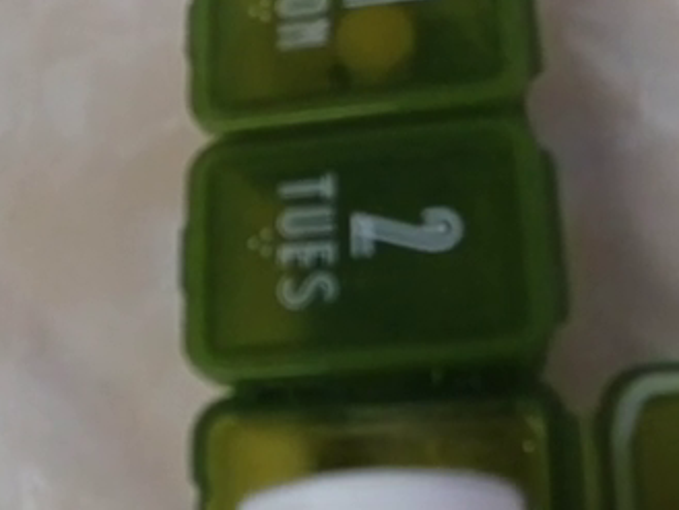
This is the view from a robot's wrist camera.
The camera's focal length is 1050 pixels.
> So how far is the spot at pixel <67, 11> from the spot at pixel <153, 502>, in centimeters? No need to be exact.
Just about 8 centimeters.
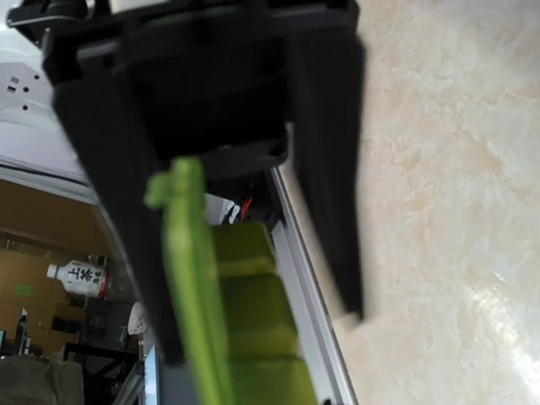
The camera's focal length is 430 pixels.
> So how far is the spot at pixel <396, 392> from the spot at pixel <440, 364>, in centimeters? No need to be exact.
Just about 4 centimeters.
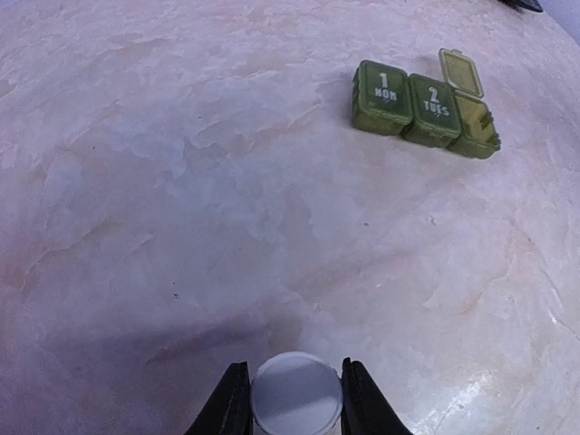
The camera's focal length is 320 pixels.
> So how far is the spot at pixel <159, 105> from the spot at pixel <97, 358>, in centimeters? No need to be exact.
Just about 13 centimeters.
